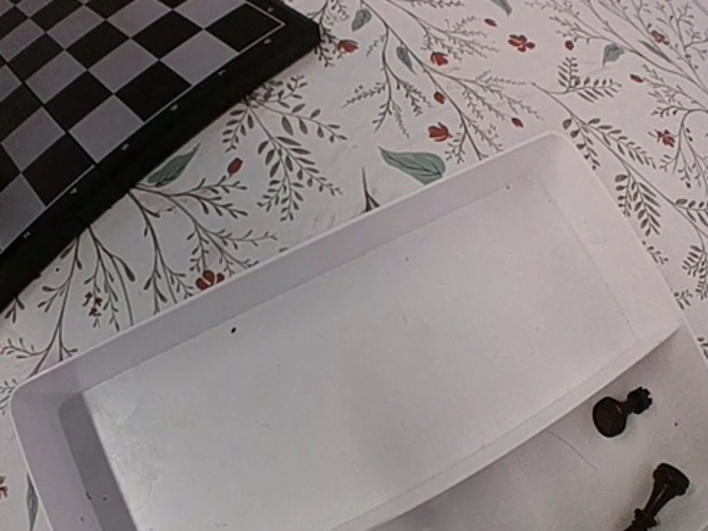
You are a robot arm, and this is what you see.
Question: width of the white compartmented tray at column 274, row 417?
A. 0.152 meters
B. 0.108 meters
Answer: B

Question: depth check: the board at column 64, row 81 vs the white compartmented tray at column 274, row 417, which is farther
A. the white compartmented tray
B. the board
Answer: B

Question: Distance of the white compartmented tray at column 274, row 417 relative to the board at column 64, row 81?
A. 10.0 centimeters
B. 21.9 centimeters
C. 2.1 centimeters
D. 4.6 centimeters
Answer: B

